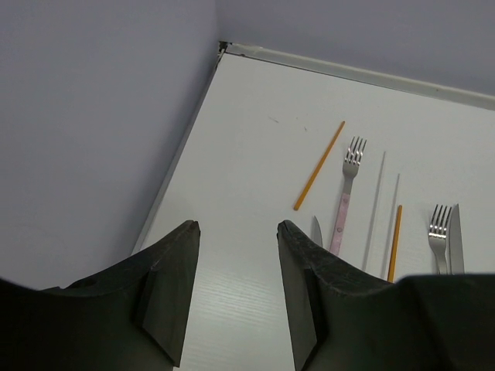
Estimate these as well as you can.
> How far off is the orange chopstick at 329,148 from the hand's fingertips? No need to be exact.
Distance is 372 mm.
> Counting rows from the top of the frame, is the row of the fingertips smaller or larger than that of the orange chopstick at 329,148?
The row number is larger for the fingertips.
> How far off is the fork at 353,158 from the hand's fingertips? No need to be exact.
Distance is 378 mm.
